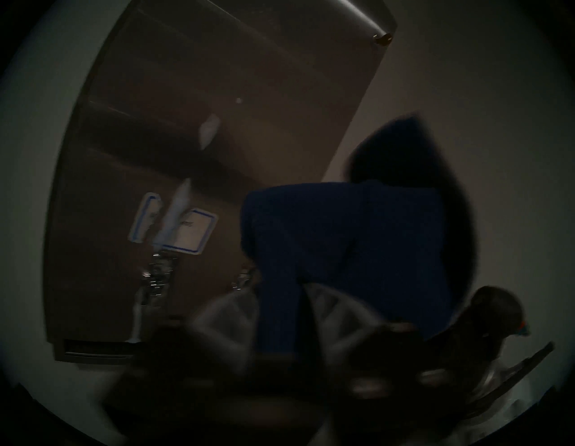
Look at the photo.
A gripper closing on the label located at <194, 230> needs an opening of about 4.0 cm.
Along the camera's viewing axis, the label located at <194, 230> is 25.8 cm out.
